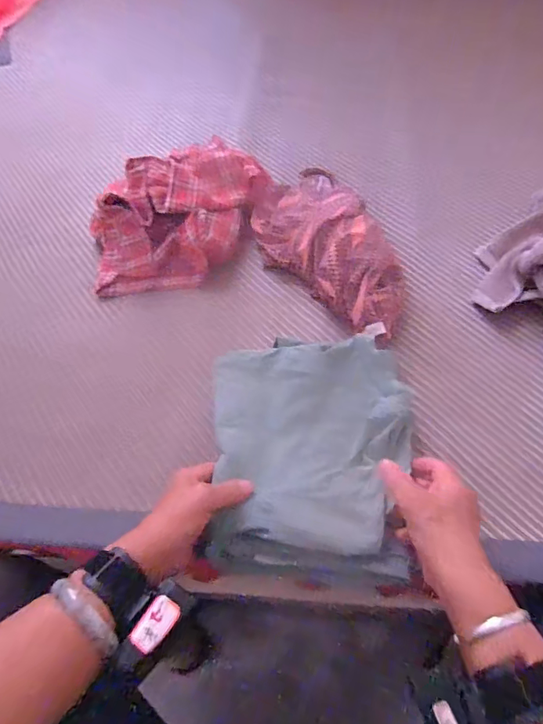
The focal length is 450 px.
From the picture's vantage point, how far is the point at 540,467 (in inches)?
19.38

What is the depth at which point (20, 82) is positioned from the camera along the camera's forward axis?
3.550 feet

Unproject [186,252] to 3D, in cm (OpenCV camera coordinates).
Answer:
(-12.3, -15.9, 64.4)

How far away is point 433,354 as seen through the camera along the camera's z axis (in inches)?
22.55

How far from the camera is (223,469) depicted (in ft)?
1.532

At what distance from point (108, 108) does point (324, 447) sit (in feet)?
3.796

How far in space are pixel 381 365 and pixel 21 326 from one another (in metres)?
1.069

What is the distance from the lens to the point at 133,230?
25.32 inches

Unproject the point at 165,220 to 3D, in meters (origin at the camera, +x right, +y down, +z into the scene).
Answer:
(-0.152, -0.202, 0.637)

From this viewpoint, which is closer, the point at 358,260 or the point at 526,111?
the point at 358,260

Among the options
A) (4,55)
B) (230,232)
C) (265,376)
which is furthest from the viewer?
(4,55)

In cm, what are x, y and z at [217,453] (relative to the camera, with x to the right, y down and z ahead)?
(-5.8, 9.8, 47.9)

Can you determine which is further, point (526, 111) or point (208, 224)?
point (526, 111)

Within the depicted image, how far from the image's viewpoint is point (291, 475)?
0.472 metres

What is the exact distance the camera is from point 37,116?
3.655 feet

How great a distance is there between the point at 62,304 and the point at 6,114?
1.719ft

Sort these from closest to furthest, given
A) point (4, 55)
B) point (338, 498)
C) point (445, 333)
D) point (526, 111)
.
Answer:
point (338, 498) → point (445, 333) → point (4, 55) → point (526, 111)

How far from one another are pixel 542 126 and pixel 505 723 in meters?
1.407

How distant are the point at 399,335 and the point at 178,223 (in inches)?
13.62

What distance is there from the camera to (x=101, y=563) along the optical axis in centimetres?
36.1

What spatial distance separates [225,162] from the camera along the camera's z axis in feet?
2.277

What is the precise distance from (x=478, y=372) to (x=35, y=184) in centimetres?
117.0

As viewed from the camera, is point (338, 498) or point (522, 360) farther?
point (522, 360)
